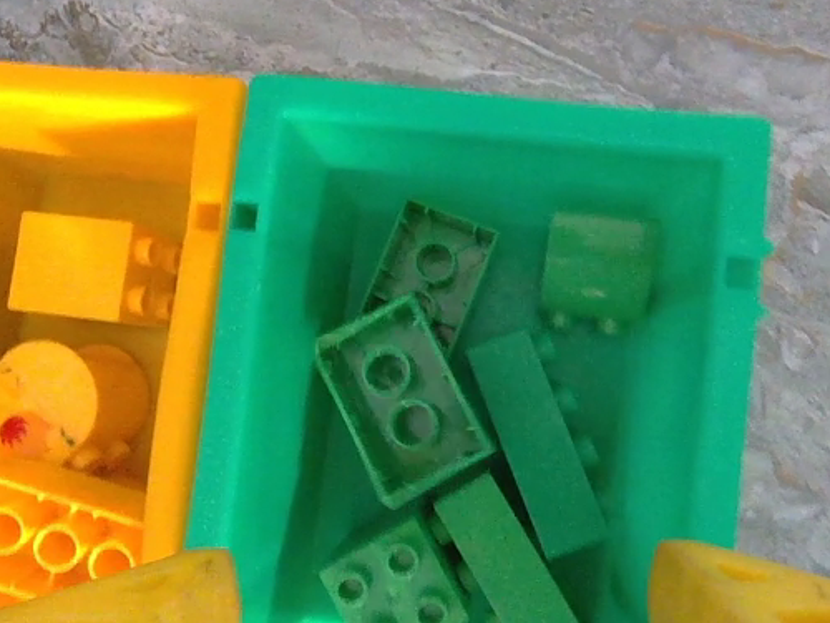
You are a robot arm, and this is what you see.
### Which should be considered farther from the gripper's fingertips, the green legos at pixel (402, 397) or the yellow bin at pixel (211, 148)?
The yellow bin.

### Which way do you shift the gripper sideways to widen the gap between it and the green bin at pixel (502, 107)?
Left.

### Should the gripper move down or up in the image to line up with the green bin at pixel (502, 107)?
Up.

